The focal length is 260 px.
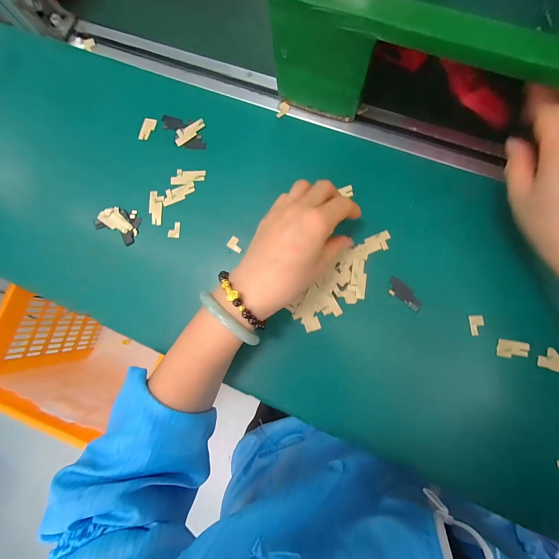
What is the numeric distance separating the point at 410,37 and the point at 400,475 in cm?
40.0

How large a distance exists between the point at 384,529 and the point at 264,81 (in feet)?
1.465

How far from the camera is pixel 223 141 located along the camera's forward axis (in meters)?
0.301

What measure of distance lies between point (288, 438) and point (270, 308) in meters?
0.253

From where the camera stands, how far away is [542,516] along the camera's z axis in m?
0.233

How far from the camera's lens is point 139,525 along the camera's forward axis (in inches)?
7.30

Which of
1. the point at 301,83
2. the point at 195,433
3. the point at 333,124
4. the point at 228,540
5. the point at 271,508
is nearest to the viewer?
the point at 228,540

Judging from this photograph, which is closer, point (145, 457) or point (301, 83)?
point (145, 457)

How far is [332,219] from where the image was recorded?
0.203 metres

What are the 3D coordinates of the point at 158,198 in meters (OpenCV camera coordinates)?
(-0.140, -0.093, 0.297)

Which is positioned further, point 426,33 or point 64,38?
point 64,38

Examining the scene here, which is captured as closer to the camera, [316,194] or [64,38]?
[316,194]

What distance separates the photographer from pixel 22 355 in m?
0.727

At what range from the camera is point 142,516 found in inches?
7.41

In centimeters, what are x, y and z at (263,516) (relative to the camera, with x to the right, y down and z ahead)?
(-1.2, 17.1, 18.6)

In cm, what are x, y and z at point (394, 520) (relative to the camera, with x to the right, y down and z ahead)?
(8.7, 18.2, 19.4)

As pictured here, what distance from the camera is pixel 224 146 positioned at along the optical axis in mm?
301

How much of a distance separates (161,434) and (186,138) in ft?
0.999

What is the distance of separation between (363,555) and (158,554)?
141 millimetres

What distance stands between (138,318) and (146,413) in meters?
0.526

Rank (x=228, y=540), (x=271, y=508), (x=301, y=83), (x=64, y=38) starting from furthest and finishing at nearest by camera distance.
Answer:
1. (x=64, y=38)
2. (x=301, y=83)
3. (x=271, y=508)
4. (x=228, y=540)

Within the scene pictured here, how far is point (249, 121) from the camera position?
302mm

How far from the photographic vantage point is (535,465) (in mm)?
246
